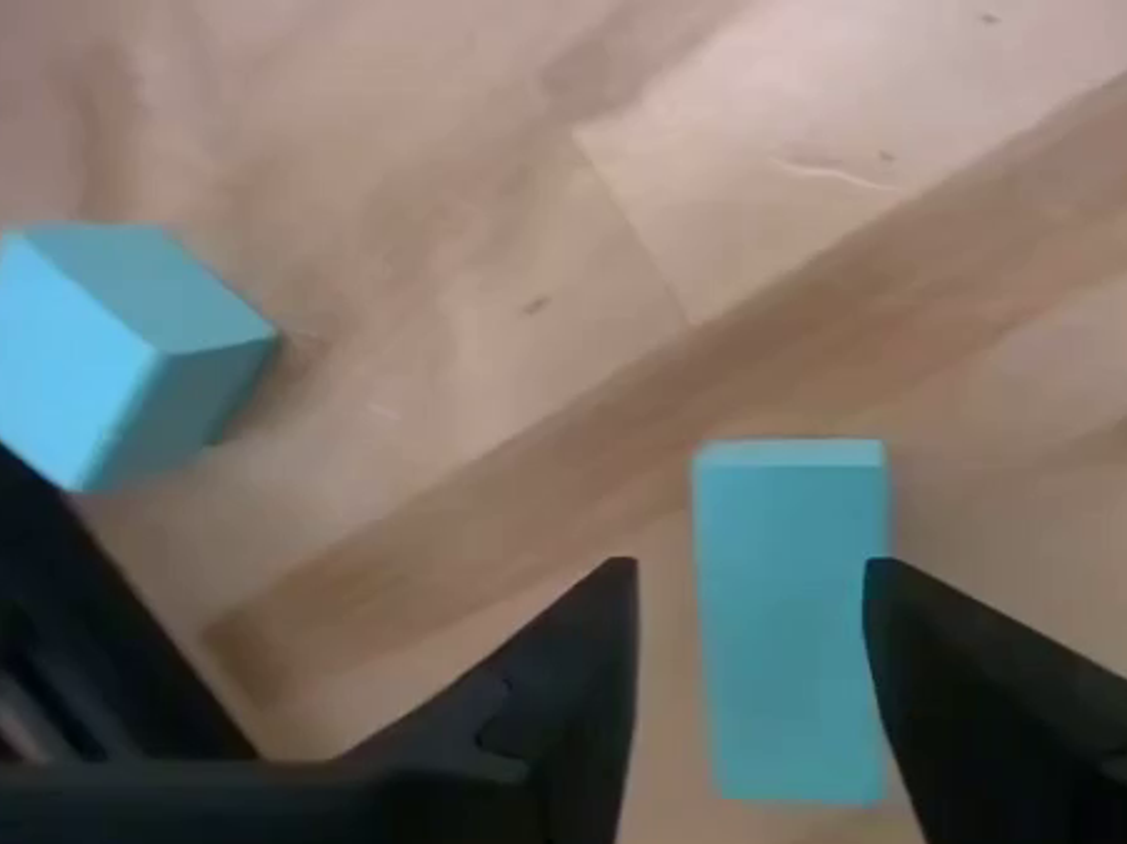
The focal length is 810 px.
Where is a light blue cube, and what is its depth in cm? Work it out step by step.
Location: (101, 350)
Edge pixels: (17, 453), (183, 246)
Size in the image = sqrt((183 - 17)**2 + (453 - 246)**2) = 265 px
True size ~ 4.2 cm
Depth = focal length * true size / size in the image = 810 * 4.2 / 265 = 12.8 cm
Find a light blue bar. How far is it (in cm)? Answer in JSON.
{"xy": [788, 613], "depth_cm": 12.7}
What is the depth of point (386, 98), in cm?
13.0
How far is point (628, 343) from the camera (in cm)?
13.5
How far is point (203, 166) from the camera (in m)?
0.138
